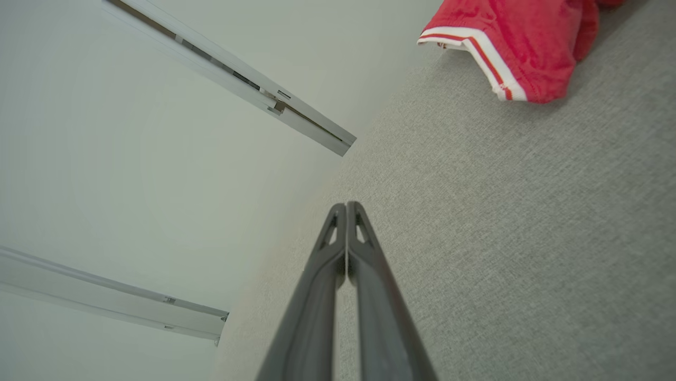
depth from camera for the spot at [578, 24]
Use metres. 0.141 m
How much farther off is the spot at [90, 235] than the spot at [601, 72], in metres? 0.747 m
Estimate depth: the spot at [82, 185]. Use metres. 0.782 m
